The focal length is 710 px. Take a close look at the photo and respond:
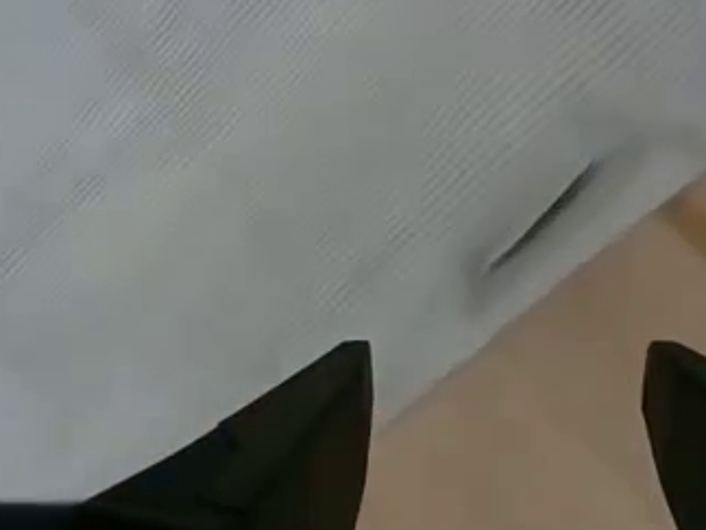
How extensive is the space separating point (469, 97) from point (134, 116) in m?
0.087

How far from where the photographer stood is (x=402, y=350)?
0.535 ft

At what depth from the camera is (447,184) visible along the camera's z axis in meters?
0.154

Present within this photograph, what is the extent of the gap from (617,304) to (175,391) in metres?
0.114

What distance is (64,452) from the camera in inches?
8.18

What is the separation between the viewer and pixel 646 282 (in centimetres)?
14.0

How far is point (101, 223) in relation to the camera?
0.633 feet

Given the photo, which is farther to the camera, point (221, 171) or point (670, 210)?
point (221, 171)

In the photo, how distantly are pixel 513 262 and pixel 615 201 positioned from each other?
0.99 inches

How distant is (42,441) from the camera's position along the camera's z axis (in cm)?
21.1

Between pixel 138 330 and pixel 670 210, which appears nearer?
pixel 670 210

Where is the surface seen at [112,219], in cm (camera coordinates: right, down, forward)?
(-6.2, -1.2, 19.2)

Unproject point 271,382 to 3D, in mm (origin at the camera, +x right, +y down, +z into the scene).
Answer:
(-20, 29, 178)

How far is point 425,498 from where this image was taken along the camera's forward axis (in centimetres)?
16.5

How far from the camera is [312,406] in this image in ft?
0.269

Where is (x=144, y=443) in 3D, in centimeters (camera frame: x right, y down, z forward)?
(-5.5, 4.8, 19.5)

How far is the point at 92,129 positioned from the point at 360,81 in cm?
7.6

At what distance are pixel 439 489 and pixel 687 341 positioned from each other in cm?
6.6

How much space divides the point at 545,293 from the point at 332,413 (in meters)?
0.081

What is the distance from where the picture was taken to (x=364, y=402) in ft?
0.316

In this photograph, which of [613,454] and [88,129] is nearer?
[613,454]
